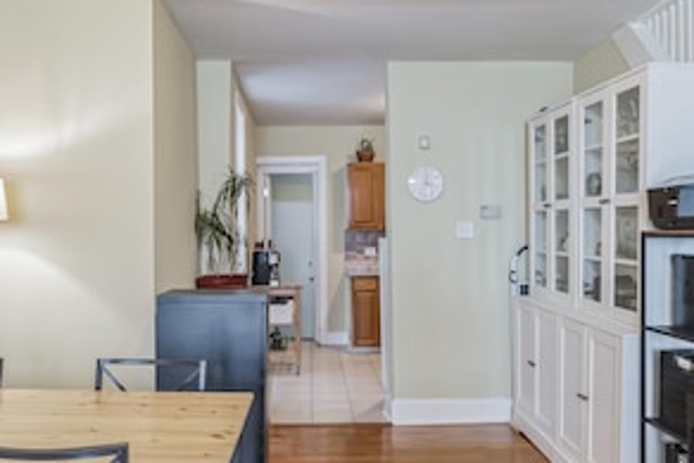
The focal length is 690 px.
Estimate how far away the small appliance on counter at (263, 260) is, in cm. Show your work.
Opposite edges: (265, 240), (265, 286)
Actual size ≈ 37.5 cm
Size in the image = 286 - 240 = 46 px
Distance from the camera = focal length * actual size / size in the image = 690 * 37.5 / 46 = 562.5 cm
